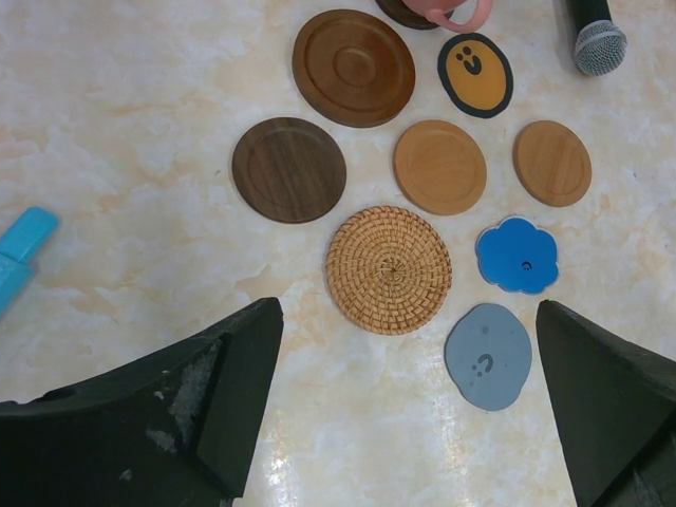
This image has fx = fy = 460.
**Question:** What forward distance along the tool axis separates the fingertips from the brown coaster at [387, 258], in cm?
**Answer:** 16cm.

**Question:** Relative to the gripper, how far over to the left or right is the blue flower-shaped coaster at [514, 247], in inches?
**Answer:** 4in right.

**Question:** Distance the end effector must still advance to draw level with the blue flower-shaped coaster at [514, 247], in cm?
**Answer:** 20cm.

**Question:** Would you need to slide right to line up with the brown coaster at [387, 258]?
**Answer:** No.

